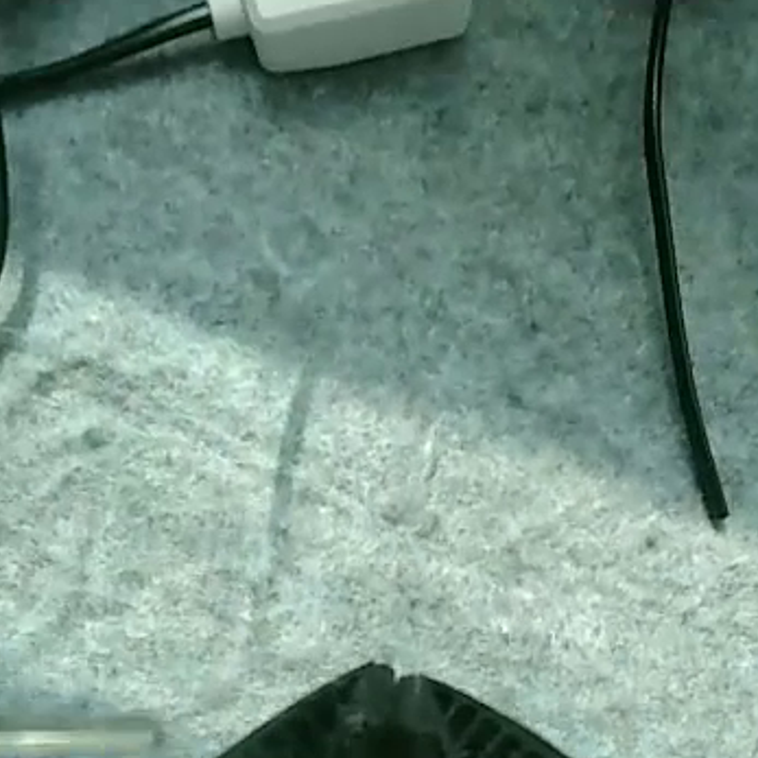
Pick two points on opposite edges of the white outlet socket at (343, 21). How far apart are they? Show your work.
Actual size: about 5.5 cm
Edges: (212, 21), (468, 21)
Size in the image = 468 - 212 = 256 px
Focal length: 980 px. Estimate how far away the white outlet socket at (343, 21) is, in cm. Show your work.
Distance from the camera = focal length * actual size / size in the image = 980 * 5.5 / 256 = 21.1 cm
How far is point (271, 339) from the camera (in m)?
0.212
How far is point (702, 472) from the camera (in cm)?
21.8
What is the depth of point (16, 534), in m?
0.199
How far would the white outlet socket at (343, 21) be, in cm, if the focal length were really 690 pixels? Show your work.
Distance from the camera = focal length * actual size / size in the image = 690 * 5.5 / 256 = 14.8 cm
